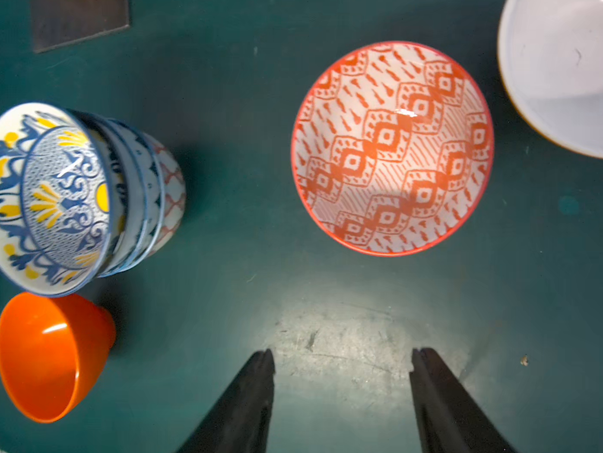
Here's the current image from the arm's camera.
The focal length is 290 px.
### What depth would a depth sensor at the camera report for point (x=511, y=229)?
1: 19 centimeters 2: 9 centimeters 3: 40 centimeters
1

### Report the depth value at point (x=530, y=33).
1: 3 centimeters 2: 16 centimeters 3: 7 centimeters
2

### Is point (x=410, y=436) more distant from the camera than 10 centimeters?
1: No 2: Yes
2

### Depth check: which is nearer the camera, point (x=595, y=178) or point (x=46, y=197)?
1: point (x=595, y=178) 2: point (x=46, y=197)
1

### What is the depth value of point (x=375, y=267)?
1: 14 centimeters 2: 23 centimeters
2

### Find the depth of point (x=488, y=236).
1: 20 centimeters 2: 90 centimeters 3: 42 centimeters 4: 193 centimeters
1

